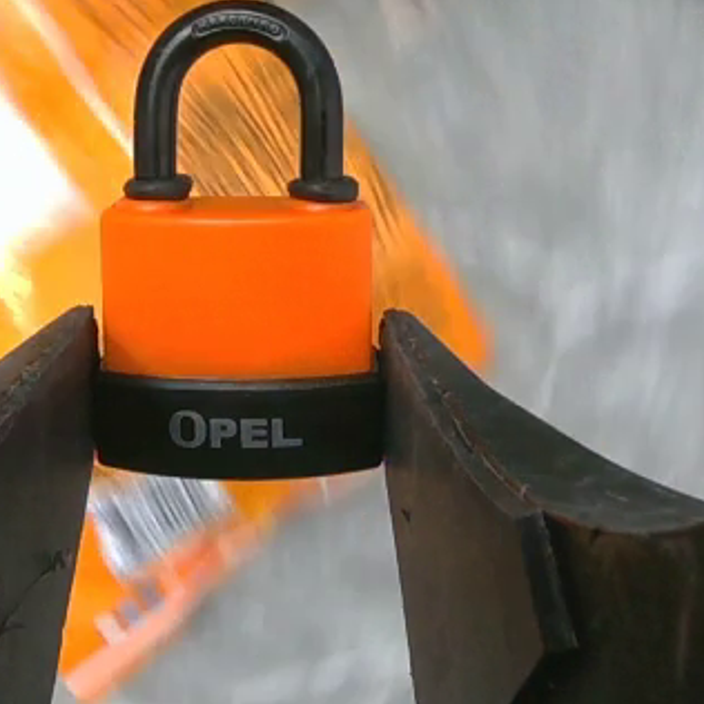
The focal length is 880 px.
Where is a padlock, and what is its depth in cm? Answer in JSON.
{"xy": [237, 299], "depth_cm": 12.9}
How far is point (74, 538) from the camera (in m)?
0.121
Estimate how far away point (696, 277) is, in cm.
34.6
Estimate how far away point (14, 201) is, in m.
0.247
